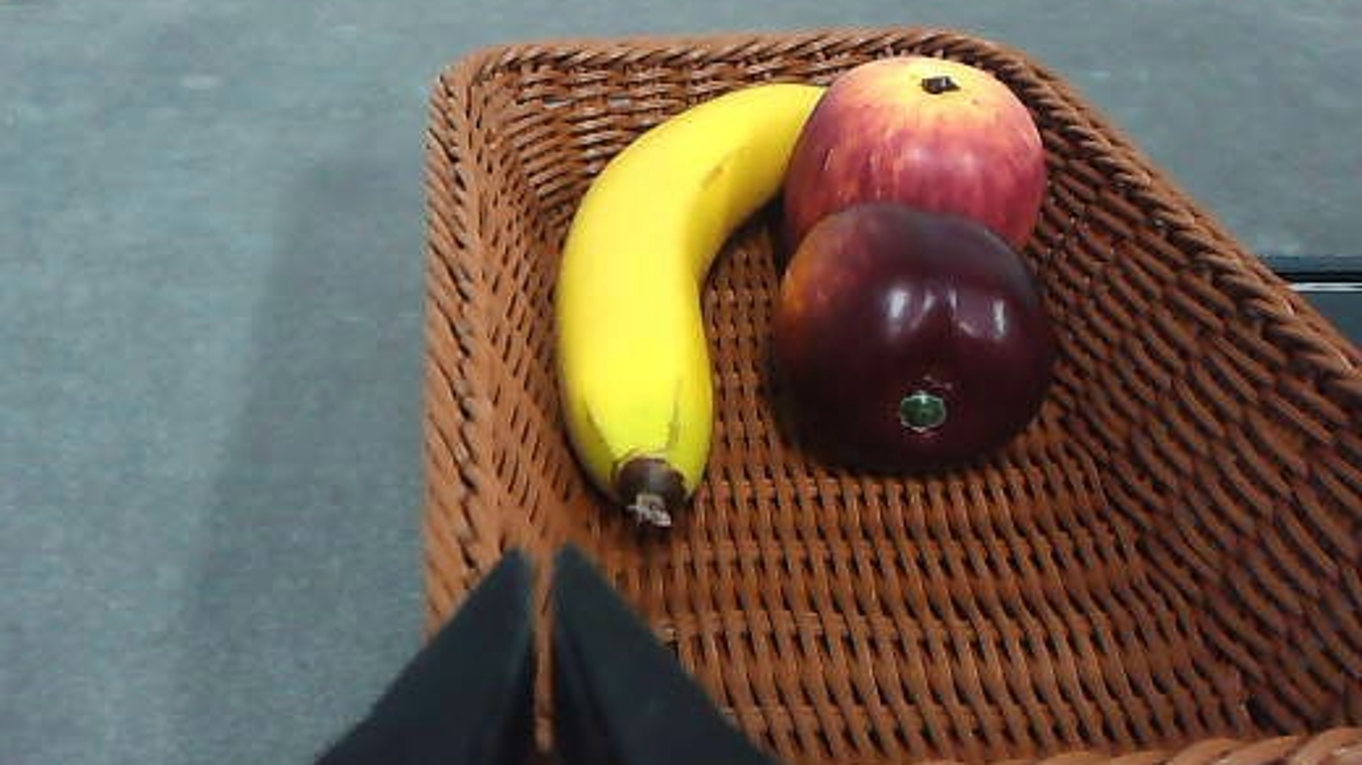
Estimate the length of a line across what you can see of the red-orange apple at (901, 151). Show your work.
Real size ≈ 6.6 cm
Endpoints: (794, 151), (1043, 151)
Apparent size = 1043 - 794 = 249 px
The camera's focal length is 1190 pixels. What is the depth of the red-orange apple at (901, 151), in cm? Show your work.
Distance = focal length * real size / apparent size = 1190 * 6.6 / 249 = 31.5 cm
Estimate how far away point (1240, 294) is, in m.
0.273
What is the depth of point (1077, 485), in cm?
29.4
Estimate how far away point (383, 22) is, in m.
0.595
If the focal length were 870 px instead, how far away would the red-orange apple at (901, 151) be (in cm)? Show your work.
Distance = focal length * real size / apparent size = 870 * 6.6 / 249 = 23.1 cm
